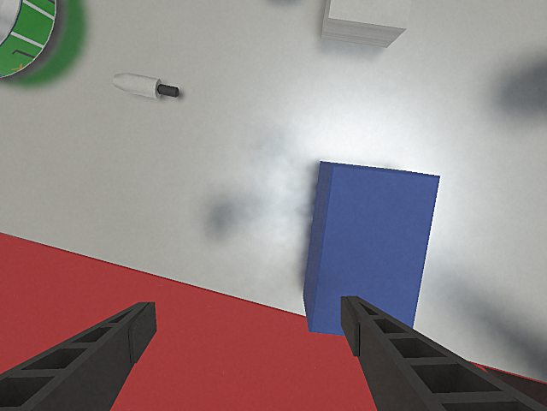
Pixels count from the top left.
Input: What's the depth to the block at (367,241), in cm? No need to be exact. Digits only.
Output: 17
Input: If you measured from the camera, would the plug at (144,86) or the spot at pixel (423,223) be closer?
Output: spot at pixel (423,223)
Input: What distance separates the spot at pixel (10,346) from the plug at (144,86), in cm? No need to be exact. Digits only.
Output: 118
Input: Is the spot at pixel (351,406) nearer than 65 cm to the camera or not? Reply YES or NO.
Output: NO.
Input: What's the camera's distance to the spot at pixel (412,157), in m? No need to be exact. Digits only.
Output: 0.21
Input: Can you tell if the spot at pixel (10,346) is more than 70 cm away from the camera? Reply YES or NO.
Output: YES.
